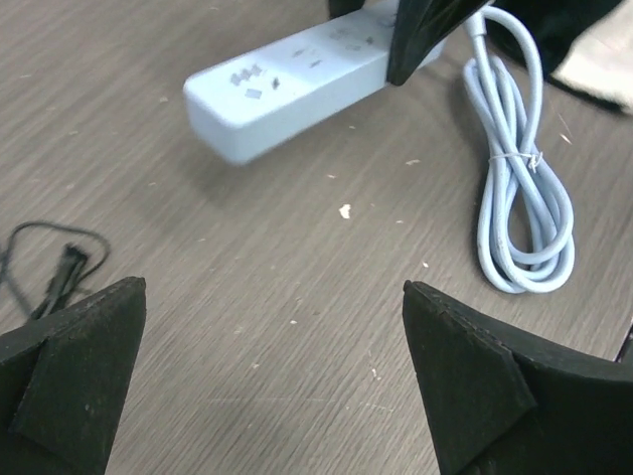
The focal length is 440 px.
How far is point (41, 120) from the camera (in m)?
0.305
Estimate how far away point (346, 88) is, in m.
0.227
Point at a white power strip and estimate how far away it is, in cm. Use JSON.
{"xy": [261, 97], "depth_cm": 20.2}
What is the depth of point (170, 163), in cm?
29.9
